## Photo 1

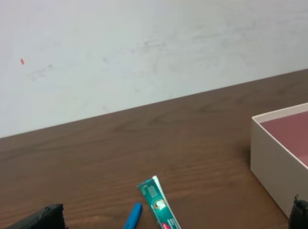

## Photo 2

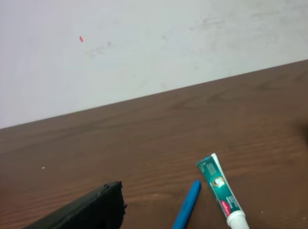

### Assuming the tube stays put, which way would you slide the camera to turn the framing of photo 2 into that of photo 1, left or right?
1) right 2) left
1)

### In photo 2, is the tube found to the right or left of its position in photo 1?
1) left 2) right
2)

